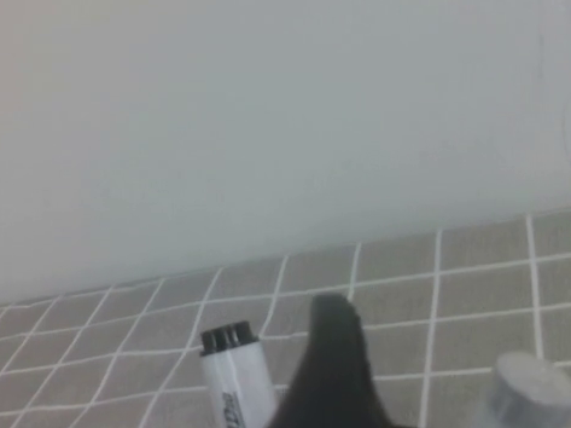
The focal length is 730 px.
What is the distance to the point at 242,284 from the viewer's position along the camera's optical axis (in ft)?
1.60

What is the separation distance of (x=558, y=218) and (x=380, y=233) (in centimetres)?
10.5

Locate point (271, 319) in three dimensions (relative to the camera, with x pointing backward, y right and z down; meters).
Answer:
(-0.440, -0.009, 0.064)

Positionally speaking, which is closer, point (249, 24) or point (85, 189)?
point (249, 24)

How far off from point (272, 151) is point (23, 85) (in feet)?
0.56

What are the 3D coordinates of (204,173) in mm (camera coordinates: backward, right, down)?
(-480, -54, -27)

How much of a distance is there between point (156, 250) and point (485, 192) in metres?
0.23

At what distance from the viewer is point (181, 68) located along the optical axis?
441 mm

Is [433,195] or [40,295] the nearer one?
[433,195]

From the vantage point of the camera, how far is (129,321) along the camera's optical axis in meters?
0.50

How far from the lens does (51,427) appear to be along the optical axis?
423 millimetres

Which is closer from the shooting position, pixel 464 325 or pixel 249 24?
pixel 464 325

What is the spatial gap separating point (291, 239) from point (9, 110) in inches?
8.29

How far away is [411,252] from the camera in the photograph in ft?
1.49

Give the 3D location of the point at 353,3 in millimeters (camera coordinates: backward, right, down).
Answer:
(-399, 36, -114)

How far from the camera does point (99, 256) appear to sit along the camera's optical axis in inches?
21.34

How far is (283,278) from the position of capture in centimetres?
47.9

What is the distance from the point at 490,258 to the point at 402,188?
69 mm

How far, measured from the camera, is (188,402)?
39.7 cm

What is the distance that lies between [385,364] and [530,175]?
14.6cm

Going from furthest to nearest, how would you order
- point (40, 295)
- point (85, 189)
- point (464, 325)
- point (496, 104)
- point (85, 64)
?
point (40, 295) → point (85, 189) → point (85, 64) → point (496, 104) → point (464, 325)

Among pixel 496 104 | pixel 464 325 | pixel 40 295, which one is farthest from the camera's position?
pixel 40 295

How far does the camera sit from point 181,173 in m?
0.48
